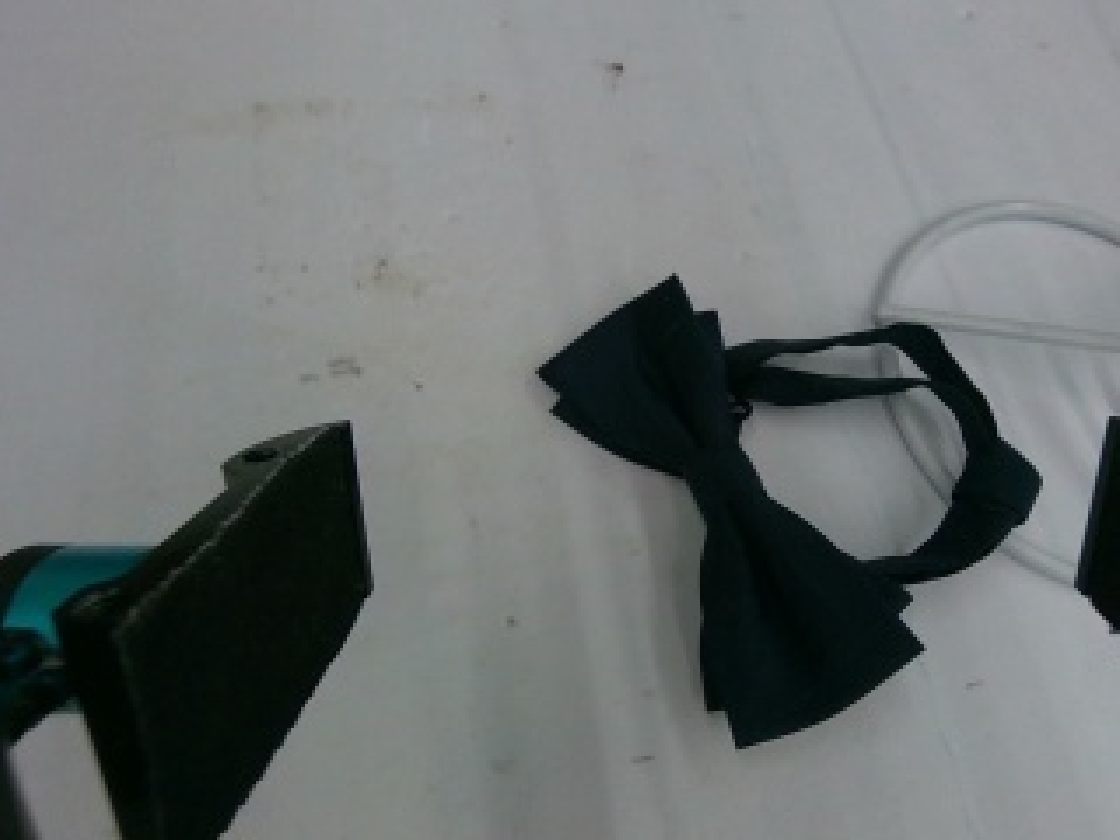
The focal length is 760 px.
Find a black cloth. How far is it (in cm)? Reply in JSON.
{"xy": [806, 638], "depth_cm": 17.4}
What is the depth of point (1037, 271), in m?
0.259
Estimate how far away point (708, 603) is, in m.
0.185
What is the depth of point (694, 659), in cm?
18.9
